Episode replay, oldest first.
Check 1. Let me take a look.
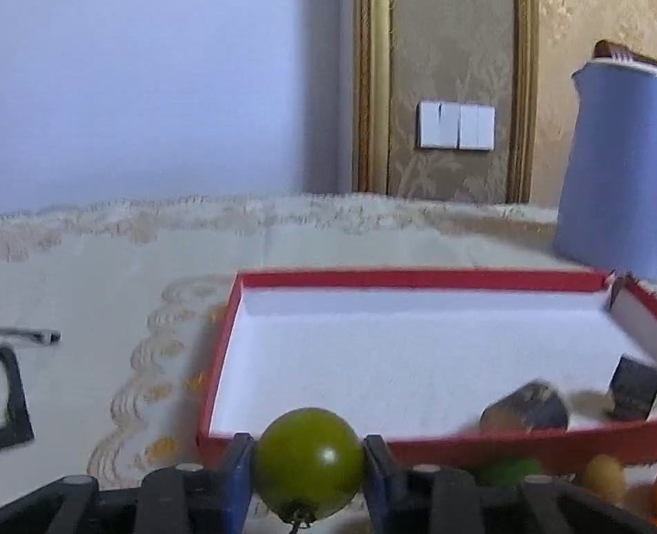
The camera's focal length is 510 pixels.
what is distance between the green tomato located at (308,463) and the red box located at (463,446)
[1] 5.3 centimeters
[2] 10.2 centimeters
2
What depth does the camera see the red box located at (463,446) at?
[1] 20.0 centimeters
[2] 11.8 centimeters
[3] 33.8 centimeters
1
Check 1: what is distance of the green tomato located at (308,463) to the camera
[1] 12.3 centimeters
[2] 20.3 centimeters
1
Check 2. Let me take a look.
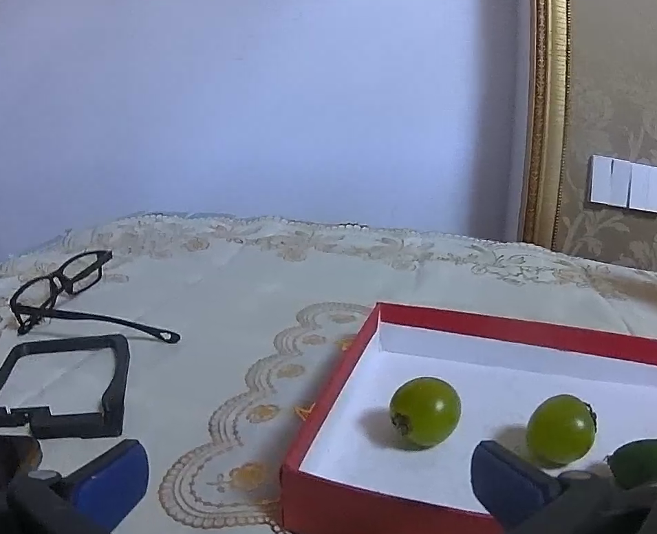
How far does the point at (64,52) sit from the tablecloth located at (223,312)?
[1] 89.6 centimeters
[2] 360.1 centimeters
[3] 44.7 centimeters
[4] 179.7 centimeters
1
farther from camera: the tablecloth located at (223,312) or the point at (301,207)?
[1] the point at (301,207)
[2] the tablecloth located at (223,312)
1
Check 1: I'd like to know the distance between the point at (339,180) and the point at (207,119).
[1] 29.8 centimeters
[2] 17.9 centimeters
1
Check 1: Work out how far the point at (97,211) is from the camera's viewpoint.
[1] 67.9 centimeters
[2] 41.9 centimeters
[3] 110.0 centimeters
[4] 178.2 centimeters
1
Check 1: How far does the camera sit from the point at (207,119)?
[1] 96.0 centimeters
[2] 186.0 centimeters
1
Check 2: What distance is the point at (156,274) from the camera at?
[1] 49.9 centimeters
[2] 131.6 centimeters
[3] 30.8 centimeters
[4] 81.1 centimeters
1
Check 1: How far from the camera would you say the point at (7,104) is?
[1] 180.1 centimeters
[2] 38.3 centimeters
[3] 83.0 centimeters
3
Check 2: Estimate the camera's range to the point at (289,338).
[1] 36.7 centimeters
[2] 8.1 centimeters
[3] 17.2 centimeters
1
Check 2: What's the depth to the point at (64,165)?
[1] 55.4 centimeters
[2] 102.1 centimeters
2
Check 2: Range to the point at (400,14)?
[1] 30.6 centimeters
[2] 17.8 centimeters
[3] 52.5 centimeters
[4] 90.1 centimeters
4
